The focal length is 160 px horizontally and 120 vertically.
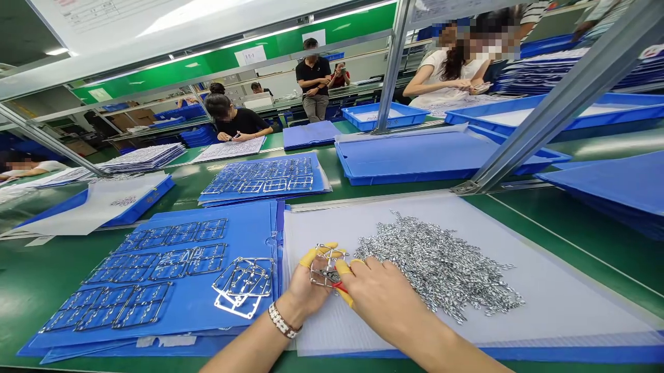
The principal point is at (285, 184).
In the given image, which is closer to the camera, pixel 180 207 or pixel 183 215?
pixel 183 215

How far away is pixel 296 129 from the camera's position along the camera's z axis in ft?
3.823

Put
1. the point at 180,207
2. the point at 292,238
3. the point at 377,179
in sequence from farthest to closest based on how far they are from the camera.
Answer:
the point at 180,207 > the point at 377,179 > the point at 292,238

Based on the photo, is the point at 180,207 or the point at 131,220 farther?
the point at 180,207

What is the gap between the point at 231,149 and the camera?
3.806ft

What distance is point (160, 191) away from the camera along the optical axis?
2.716 feet

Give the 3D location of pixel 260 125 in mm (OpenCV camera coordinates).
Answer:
(-222, -680, 1411)

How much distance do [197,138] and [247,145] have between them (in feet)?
7.917

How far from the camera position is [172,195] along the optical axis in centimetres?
87.3

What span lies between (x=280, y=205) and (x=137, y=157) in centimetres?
137.9

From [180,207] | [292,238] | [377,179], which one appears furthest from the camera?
[180,207]

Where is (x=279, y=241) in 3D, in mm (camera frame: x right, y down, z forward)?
(-17, 202, 427)

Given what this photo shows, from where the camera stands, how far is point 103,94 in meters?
2.366

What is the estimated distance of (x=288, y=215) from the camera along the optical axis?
0.494m

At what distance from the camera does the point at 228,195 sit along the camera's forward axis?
2.087ft

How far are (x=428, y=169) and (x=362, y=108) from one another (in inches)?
41.60

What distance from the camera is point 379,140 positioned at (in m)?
0.738

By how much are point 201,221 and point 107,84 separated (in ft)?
12.138

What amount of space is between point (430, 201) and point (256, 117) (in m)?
1.341

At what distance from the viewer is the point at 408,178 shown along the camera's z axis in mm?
526

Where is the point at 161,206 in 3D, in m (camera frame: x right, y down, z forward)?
(-0.622, 0.147, 0.807)

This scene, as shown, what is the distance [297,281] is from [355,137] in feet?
2.569

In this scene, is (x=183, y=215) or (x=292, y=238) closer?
(x=292, y=238)
